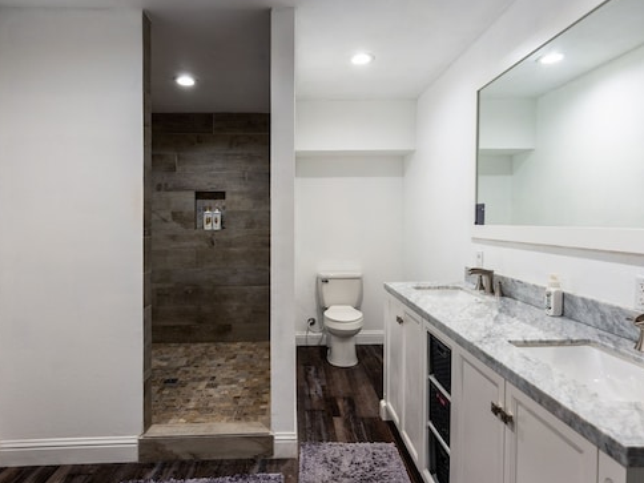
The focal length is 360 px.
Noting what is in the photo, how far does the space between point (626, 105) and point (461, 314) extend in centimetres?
99

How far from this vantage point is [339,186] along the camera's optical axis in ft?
12.3

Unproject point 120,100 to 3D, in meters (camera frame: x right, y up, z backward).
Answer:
(-1.09, 0.76, -1.87)

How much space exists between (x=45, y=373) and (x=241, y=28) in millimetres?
2224

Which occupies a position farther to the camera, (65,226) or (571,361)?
(65,226)

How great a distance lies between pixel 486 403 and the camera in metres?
1.25

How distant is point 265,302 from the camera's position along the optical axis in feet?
12.8

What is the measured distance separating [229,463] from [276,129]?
5.96 ft

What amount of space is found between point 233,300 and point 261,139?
175 centimetres

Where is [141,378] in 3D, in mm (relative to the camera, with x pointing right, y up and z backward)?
(-984, -740, -1953)

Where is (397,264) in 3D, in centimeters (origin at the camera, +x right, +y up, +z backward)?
(77, -23, -385)

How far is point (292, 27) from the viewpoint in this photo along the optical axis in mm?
1906

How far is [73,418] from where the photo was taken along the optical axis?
192cm

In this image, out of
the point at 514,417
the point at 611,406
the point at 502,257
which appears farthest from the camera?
the point at 502,257

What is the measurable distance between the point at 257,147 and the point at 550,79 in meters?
2.73

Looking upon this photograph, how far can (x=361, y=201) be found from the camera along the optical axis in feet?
12.4

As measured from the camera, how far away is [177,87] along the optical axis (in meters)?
2.99

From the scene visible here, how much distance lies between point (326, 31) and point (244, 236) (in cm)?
226

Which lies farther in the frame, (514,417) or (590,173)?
(590,173)

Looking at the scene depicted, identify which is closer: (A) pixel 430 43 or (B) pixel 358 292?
(A) pixel 430 43

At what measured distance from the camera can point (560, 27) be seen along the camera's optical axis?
5.28 feet

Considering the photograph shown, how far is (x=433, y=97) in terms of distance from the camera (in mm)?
3028

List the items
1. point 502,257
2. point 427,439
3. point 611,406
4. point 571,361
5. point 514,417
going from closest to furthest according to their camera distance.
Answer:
point 611,406
point 514,417
point 571,361
point 427,439
point 502,257
